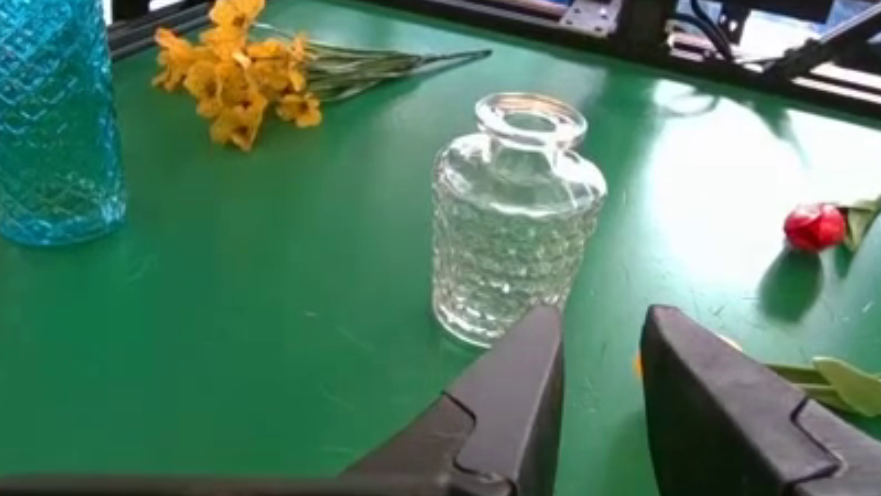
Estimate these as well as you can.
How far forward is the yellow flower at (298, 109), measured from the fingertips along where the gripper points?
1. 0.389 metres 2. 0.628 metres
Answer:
1.
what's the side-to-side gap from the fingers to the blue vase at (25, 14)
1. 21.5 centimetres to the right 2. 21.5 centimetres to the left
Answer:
2.
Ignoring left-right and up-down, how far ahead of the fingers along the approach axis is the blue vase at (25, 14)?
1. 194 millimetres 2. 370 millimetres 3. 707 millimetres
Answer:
1.
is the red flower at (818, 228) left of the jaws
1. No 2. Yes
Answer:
1.
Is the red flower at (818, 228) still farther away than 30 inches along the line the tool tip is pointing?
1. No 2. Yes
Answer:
1.
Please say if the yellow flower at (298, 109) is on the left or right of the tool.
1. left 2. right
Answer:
1.
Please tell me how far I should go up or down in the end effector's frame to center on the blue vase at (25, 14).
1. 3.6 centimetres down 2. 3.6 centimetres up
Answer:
2.
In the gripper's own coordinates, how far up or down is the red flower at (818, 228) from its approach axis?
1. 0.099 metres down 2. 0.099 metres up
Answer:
1.
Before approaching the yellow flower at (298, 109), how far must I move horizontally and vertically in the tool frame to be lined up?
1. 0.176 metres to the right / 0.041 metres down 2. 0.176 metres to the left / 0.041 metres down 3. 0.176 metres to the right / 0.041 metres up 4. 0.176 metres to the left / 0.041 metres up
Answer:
2.
